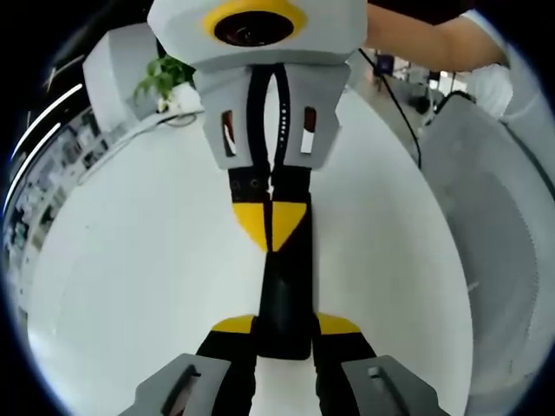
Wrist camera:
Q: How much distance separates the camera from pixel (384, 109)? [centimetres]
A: 207.6
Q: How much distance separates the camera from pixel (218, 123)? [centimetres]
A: 8.6
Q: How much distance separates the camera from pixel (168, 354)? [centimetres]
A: 10.2
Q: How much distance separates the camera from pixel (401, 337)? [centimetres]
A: 10.5
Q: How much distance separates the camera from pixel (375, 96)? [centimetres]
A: 228.2
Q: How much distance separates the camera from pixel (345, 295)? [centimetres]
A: 13.5
